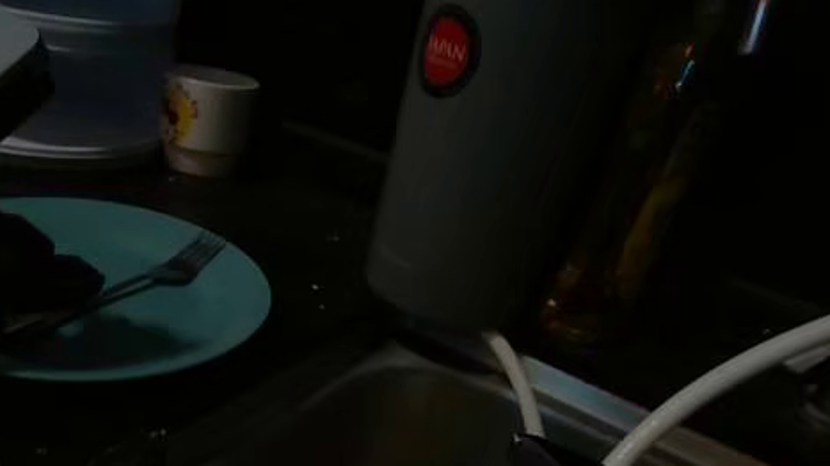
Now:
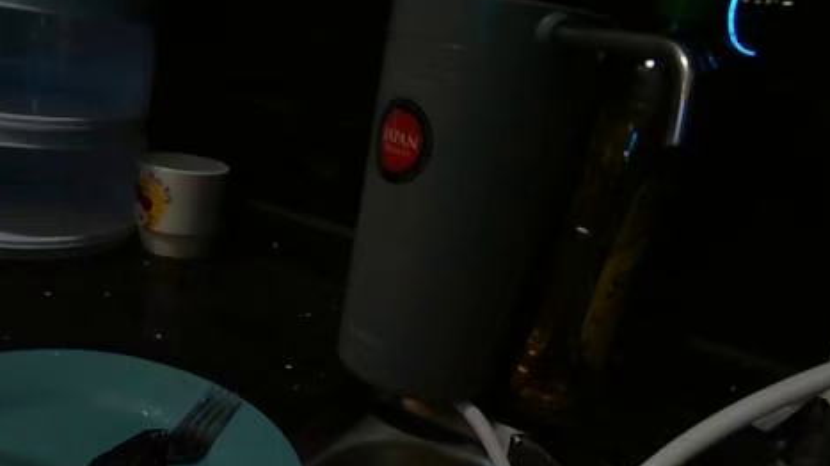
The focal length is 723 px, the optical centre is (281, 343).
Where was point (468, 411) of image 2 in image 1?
[494, 341]
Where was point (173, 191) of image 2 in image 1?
[200, 104]
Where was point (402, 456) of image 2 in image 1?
[424, 383]
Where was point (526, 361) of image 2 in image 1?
[557, 296]
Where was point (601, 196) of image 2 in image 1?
[651, 121]
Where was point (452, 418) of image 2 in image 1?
[477, 347]
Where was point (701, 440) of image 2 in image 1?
[740, 373]
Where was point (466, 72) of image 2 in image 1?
out of view
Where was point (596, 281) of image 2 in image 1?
[637, 212]
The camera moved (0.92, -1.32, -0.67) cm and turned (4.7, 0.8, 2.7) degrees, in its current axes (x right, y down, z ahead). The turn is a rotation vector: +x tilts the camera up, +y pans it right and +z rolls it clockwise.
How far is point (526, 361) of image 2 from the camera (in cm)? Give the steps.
Same point in image 1: (557, 296)
Lens distortion: small
Without the rotation = (557, 296) rotated by (-4.7, -0.8, -2.7) degrees = (544, 343)
Disparity in x = 544 - 526 = 18 px
Pixels from centre = 544 - 281 = 263 px
Depth = (focal length * move right - pixels from centre * move ahead) / disparity = (723 * 0.92 - 263 * (-0.67)) / 18 = (665.16 - (-176.21)) / 18 = 841.37 / 18 = 46.7 cm
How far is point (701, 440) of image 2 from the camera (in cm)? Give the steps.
Same point in image 1: (740, 373)
Lens distortion: small
Without the rotation = (740, 373) rotated by (-4.7, -0.8, -2.7) degrees = (731, 411)
Disparity in x = 731 - 701 = 30 px
Pixels from centre = 731 - 281 = 450 px
Depth = (focal length * move right - pixels from centre * move ahead) / disparity = (723 * 0.92 - 450 * (-0.67)) / 30 = (665.16 - (-301.5)) / 30 = 966.66 / 30 = 32.2 cm
